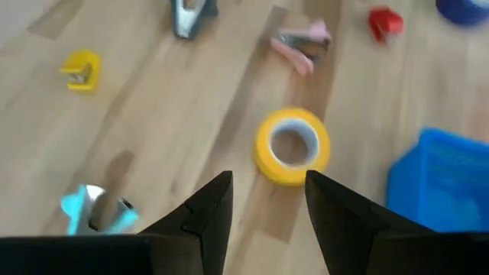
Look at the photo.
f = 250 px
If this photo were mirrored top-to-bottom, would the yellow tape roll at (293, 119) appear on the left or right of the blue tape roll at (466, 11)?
Left
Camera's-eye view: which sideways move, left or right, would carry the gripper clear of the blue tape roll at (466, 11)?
Left
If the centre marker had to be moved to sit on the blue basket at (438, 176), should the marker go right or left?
Right
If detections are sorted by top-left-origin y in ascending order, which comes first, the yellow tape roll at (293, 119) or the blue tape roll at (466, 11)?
The blue tape roll
